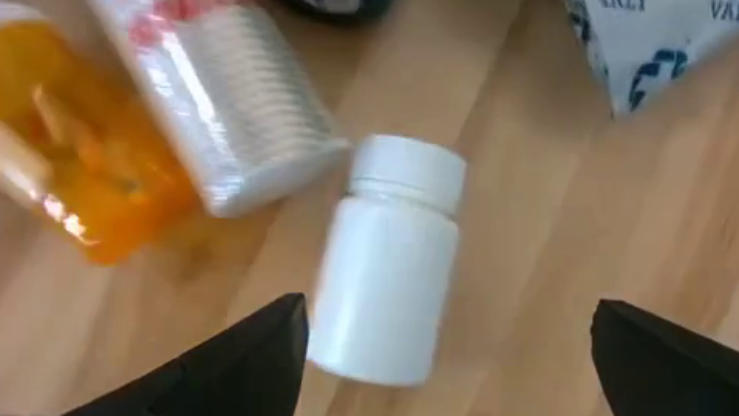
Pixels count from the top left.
In image terms, to be aligned with the gripper, the orange bottle located at [59, 130] must travel to the right.
The sideways direction that takes the gripper toward the small white pill bottle located at [387, 280] is left.
Along the image's vertical axis, the small white pill bottle located at [387, 280] is displaced from the orange bottle located at [59, 130] in this direction: down.
